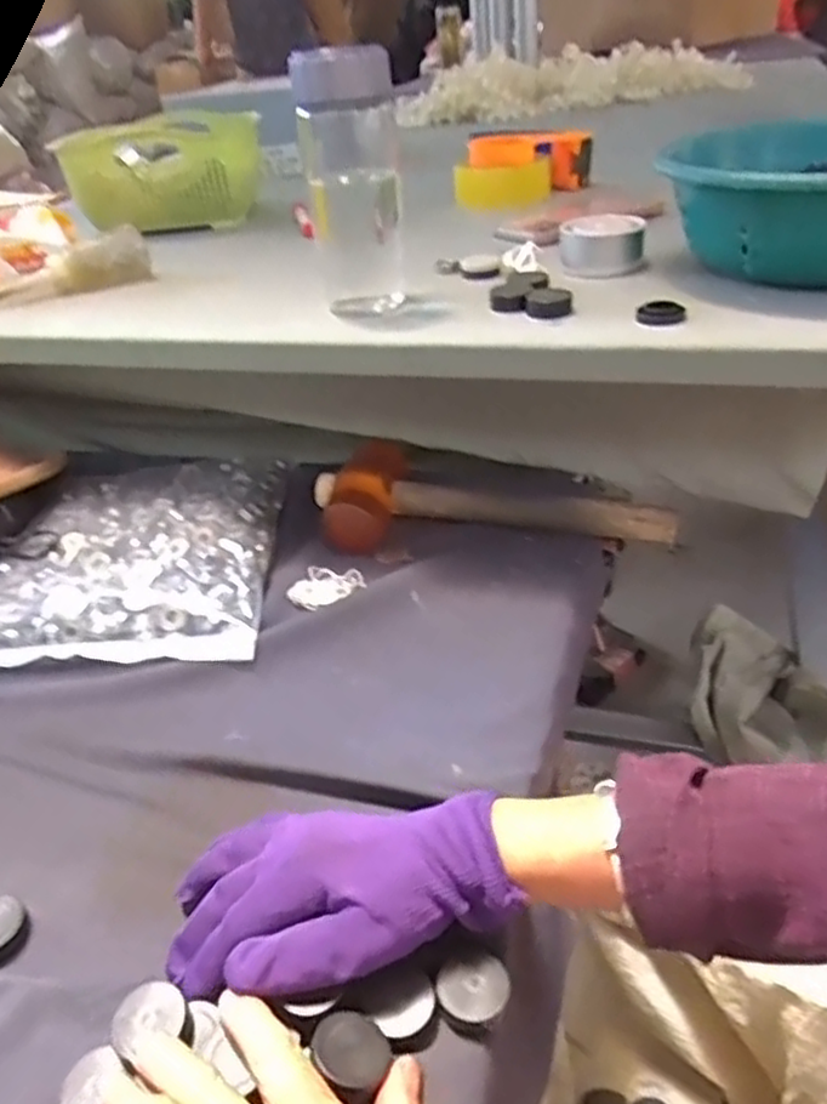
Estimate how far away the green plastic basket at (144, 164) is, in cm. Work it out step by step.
Endpoints: (63, 178), (262, 162)
Actual size ≈ 24.5 cm
Size in the image = √((262 - 63)² + (178 - 162)²) = 200 px
Focal length ≈ 800 px
Distance from the camera = focal length · actual size / size in the image = 800 · 24.5 / 200 = 98.0 cm
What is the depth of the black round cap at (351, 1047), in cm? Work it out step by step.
Endpoints: (310, 1052), (392, 1052)
Actual size ≈ 3.5 cm
Size in the image = 392 - 310 = 82 px
Distance from the camera = focal length · actual size / size in the image = 800 · 3.5 / 82 = 34.1 cm
